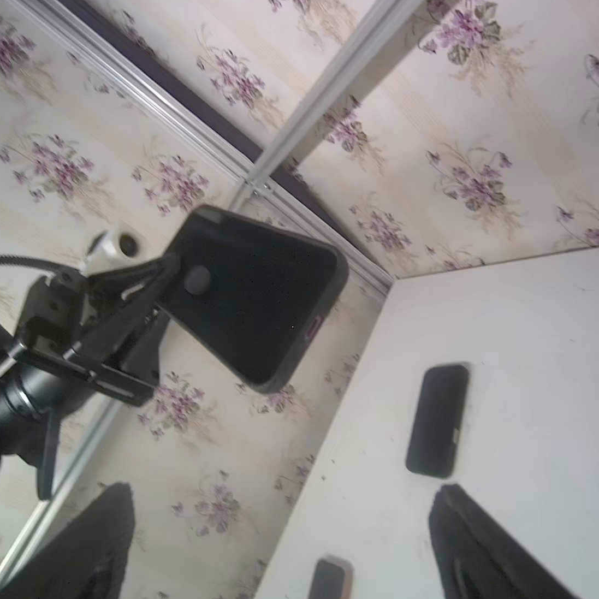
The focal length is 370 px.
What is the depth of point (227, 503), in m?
0.712
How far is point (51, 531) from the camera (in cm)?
60.3
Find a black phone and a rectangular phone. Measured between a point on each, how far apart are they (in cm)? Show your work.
Black phone: at (444, 387), depth: about 54.2 cm
Rectangular phone: at (255, 310), depth: about 18.8 cm
Difference across the image: about 28.3 cm
Depth difference = 54.2 - 18.8 = 35.4 cm
Total distance = sqrt(difference across the image^2 + depth difference^2) = sqrt(28.3^2 + 35.4^2) = 45.3 cm
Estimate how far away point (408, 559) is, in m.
0.458
